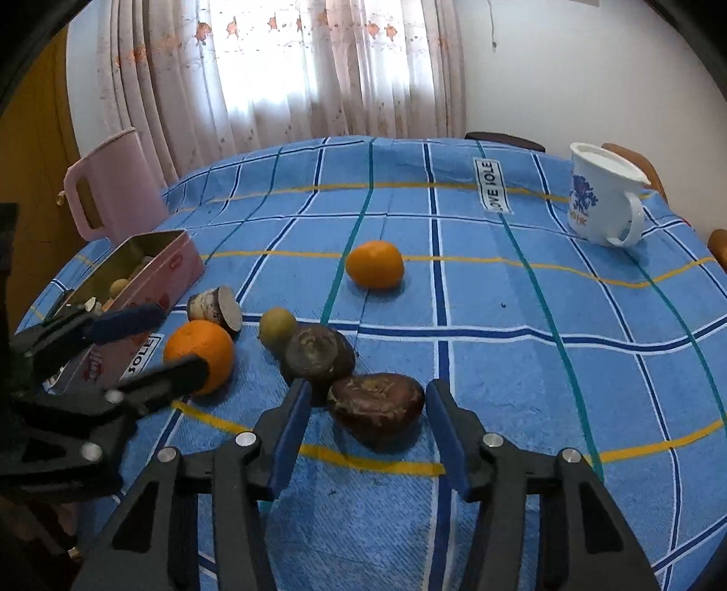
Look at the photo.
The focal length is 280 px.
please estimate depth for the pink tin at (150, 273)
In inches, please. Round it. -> 7 inches
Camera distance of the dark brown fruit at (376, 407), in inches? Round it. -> 4 inches
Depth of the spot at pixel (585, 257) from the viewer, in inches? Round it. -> 8 inches
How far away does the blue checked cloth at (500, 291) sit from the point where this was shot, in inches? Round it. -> 7 inches
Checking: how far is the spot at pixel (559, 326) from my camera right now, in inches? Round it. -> 6 inches
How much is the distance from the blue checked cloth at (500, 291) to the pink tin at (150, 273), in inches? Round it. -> 11 inches
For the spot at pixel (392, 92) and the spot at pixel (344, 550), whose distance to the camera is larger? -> The spot at pixel (392, 92)
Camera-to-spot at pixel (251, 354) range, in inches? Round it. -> 7 inches
